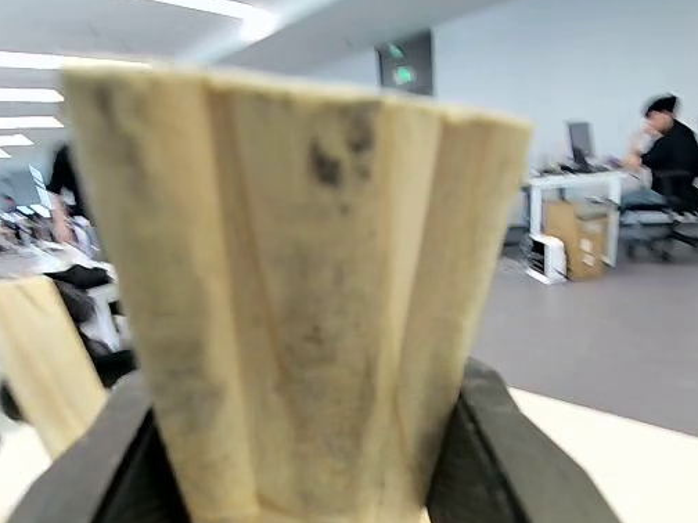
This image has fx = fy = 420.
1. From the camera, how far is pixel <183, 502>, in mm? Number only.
65
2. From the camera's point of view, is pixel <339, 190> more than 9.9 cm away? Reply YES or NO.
NO.
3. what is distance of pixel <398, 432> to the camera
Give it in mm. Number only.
64
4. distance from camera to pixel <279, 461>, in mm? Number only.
60
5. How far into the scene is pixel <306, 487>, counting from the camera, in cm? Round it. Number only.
6
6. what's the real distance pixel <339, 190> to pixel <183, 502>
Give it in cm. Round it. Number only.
6
